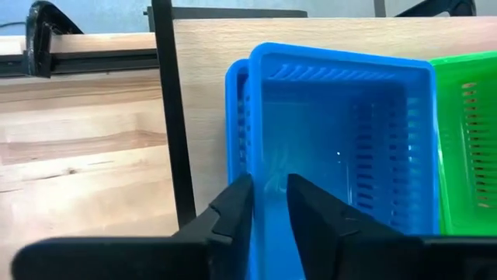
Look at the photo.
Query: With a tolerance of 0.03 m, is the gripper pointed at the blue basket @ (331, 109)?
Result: No
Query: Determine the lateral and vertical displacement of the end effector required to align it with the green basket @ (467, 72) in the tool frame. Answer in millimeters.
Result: Shift 185 mm right and 38 mm up.
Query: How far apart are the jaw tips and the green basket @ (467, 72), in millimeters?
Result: That's about 234 mm.
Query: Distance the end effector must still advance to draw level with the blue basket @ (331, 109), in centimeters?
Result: Around 8.6 cm forward.
